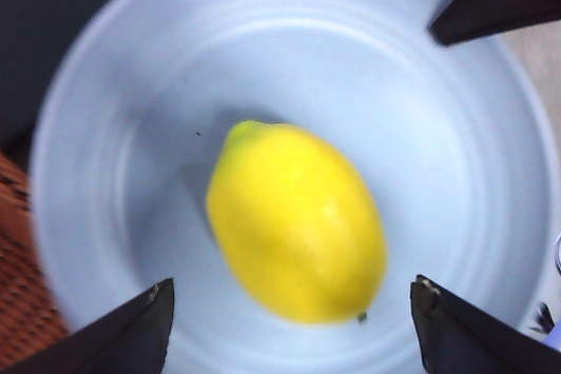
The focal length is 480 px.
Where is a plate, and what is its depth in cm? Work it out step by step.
Location: (304, 35)
Opposite edges: (34, 195), (559, 195)
Apparent span = 559 - 34 = 525 px
True span ≈ 22.5 cm
Distance from the camera = focal length · true span / apparent span = 480 · 22.5 / 525 = 20.6 cm
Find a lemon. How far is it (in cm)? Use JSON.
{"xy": [292, 212], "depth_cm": 19.1}
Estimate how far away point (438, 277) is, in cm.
22.3
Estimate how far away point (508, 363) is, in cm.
8.6
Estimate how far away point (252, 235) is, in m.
0.195
